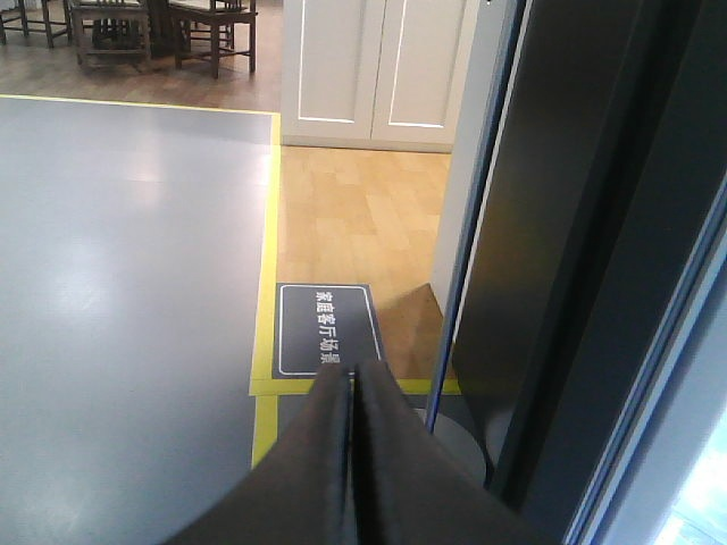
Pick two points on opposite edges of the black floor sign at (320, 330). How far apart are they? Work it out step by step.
Real span: about 30.6 cm
Edge pixels: (275, 330), (378, 330)
Span in the image = 378 - 275 = 103 px
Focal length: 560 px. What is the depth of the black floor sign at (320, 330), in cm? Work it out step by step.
Depth = focal length * real span / span in the image = 560 * 30.6 / 103 = 166.4 cm
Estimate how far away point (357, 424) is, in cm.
11.6
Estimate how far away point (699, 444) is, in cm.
33.5
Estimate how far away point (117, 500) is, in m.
1.14
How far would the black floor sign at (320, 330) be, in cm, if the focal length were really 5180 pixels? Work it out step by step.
Depth = focal length * real span / span in the image = 5180 * 30.6 / 103 = 1538.9 cm
